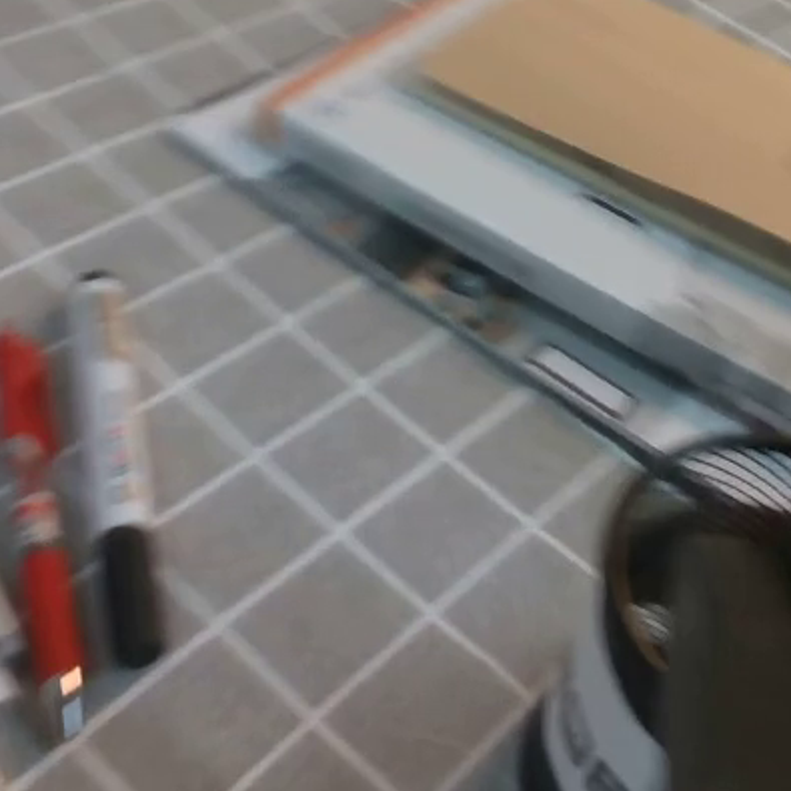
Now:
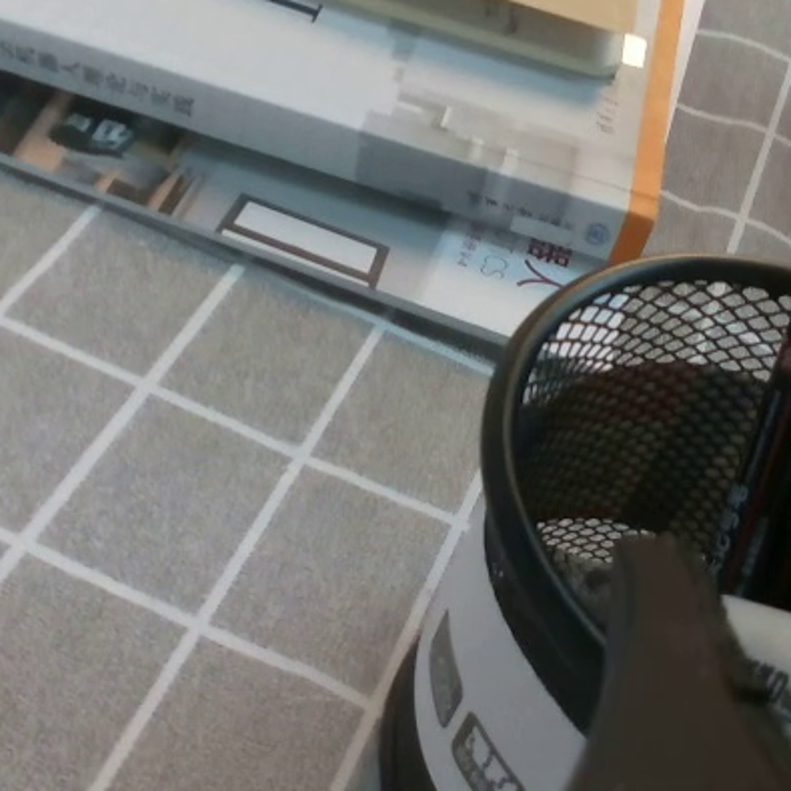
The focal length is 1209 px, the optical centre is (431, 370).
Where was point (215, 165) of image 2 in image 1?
[535, 317]
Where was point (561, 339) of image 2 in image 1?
[685, 469]
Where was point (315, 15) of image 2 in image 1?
[637, 225]
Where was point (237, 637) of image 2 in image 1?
[454, 630]
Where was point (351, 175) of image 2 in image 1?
[627, 342]
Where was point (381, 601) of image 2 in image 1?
[556, 638]
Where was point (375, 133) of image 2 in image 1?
[650, 315]
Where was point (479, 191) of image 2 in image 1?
[717, 372]
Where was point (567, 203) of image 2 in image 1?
[783, 395]
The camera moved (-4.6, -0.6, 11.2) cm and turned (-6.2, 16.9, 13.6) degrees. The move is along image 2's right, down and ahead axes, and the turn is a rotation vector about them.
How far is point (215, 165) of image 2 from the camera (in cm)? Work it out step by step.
In image 1: (535, 317)
Lens distortion: small
With the camera's turn undone = (535, 317) rotated by (6.2, -16.9, -13.6) degrees = (144, 202)
Shift in x = 144 - 215 = -71 px
Pixels from centre = 144 - 431 = -287 px
Depth = (focal length · move right - pixels from centre · move ahead) / shift = (1209 · (-4.6) - (-287) · 11.2) / (-71) = (-5561.4 - (-3214.4)) / (-71) = -2347 / (-71) = 33.1 cm
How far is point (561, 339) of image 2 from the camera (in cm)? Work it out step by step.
In image 1: (685, 469)
Lens distortion: small
With the camera's turn undone = (685, 469) rotated by (6.2, -16.9, -13.6) degrees = (328, 318)
Shift in x = 328 - 561 = -233 px
Pixels from centre = 328 - 431 = -103 px
Depth = (focal length · move right - pixels from centre · move ahead) / shift = (1209 · (-4.6) - (-103) · 11.2) / (-233) = (-5561.4 - (-1153.6)) / (-233) = -4407.8 / (-233) = 18.9 cm
